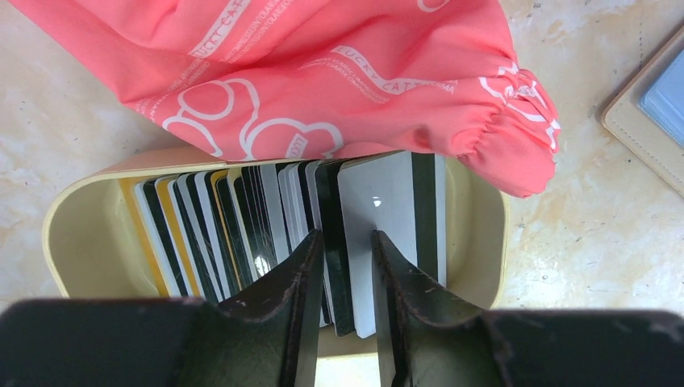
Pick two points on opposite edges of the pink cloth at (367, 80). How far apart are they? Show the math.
True size ≈ 16.5 cm
Edge pixels: (59, 42), (552, 103)
Size in the image = √((552 - 59)² + (103 - 42)²) = 497 px
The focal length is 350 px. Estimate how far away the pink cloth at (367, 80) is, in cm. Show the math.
Depth = focal length × true size / size in the image = 350 × 16.5 / 497 = 11.6 cm
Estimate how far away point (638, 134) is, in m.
0.17
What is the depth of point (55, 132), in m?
0.17
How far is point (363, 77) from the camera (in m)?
0.11
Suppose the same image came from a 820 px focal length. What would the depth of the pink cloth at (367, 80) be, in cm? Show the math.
Depth = focal length × true size / size in the image = 820 × 16.5 / 497 = 27.2 cm
